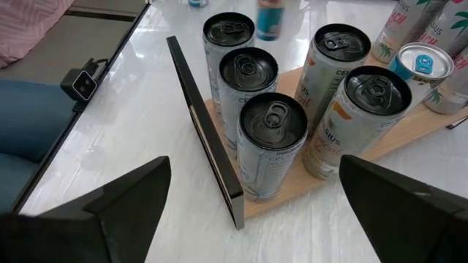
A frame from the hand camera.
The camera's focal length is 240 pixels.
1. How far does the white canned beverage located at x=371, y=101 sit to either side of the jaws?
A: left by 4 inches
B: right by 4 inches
B
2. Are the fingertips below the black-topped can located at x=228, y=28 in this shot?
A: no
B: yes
B
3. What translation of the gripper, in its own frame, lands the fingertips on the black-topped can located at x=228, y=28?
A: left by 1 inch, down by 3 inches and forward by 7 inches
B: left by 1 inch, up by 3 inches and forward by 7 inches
B
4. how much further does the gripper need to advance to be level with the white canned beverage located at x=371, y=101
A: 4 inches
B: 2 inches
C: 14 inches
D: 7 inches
A
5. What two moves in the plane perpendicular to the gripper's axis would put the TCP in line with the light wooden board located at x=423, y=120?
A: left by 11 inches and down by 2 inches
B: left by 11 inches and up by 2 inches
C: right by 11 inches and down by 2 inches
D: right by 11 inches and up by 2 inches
C
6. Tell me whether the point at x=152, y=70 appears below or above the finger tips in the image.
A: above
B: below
A
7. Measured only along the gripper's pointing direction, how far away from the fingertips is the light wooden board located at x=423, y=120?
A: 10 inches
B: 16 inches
A
